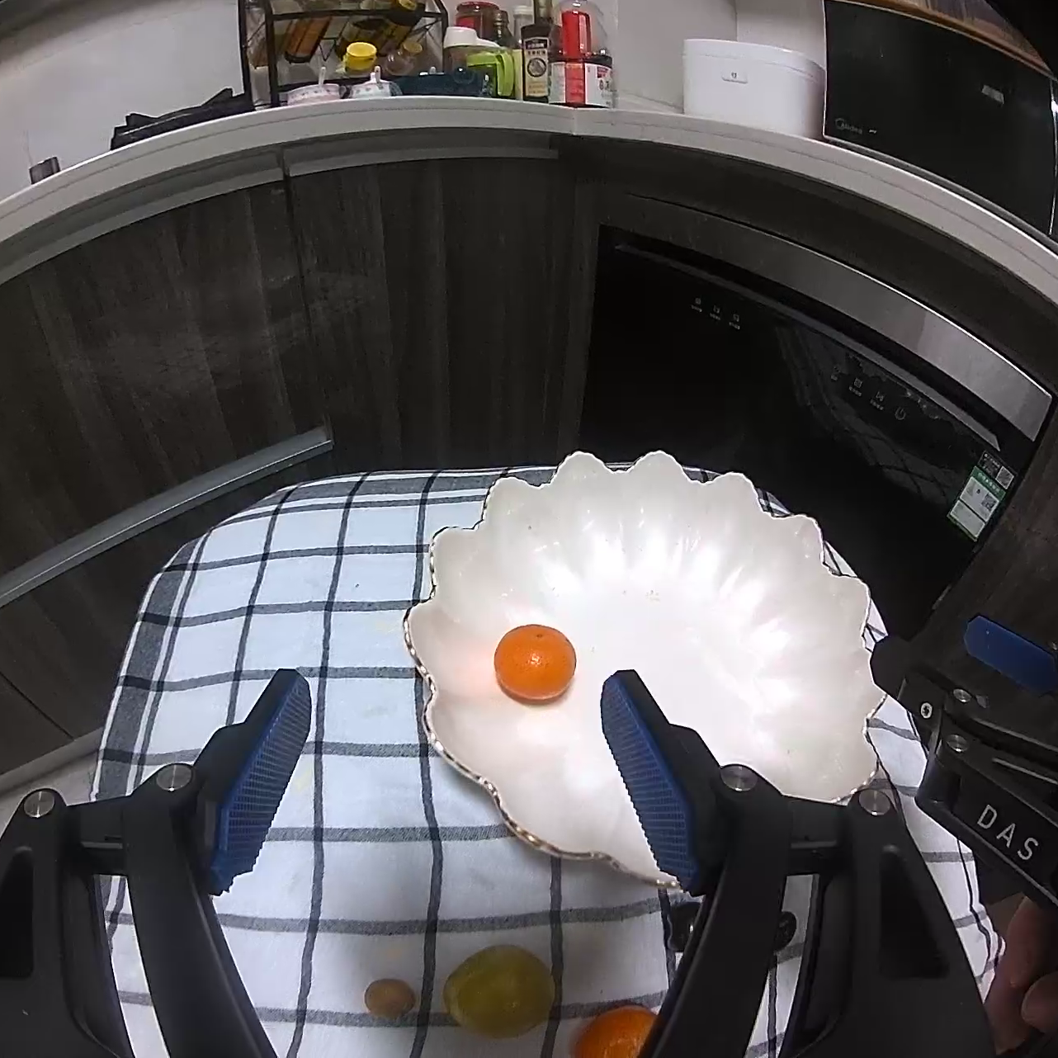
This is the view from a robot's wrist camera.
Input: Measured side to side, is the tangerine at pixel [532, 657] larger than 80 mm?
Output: No.
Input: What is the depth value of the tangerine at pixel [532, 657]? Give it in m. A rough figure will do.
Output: 0.27
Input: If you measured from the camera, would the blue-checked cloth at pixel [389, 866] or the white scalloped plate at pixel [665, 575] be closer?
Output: blue-checked cloth
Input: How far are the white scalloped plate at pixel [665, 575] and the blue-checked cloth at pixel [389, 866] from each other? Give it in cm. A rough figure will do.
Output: 26
